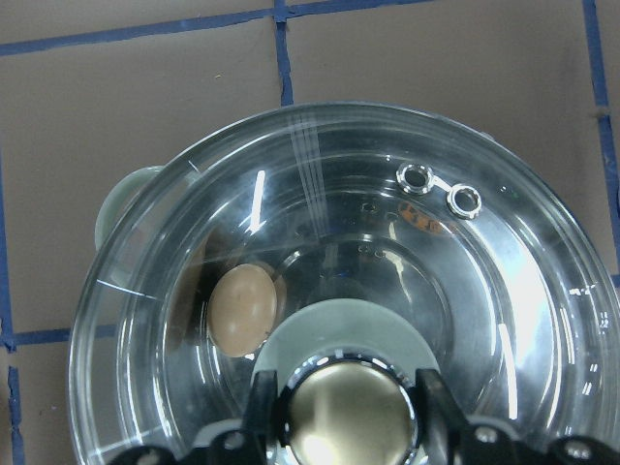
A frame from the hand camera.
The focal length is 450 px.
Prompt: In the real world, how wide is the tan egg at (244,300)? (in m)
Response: 0.041

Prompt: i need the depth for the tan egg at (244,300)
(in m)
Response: 0.267

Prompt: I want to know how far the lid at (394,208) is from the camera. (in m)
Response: 0.244

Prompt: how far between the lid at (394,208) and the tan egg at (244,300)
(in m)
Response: 0.103

